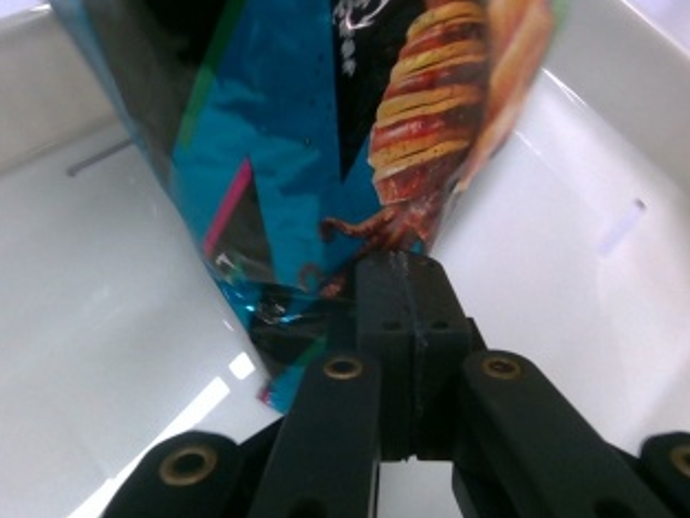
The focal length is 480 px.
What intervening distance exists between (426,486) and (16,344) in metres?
0.107

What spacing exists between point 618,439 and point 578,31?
144 mm

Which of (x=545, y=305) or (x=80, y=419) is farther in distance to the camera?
(x=545, y=305)

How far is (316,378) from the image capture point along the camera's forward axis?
2.76 inches

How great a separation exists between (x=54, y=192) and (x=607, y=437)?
0.169 metres

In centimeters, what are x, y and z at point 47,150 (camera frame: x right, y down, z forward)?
(-8.4, -3.1, 13.5)

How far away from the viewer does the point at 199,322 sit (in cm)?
12.6

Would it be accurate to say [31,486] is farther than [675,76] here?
No

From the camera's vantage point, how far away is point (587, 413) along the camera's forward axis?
0.138 m

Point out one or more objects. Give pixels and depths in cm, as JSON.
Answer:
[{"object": "tray floor", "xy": [23, 327], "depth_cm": 11.7}, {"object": "chip bag", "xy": [322, 137], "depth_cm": 8.6}]

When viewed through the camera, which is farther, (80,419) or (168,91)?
(80,419)

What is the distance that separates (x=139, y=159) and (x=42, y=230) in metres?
0.033

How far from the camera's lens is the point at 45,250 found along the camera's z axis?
0.125 meters

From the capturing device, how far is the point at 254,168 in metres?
0.088

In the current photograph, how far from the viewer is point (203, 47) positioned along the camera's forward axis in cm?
7.3

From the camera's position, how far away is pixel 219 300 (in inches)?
5.11

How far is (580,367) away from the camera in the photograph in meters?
0.143

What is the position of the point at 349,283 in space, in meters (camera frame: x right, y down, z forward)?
(0.001, 0.005, 0.093)
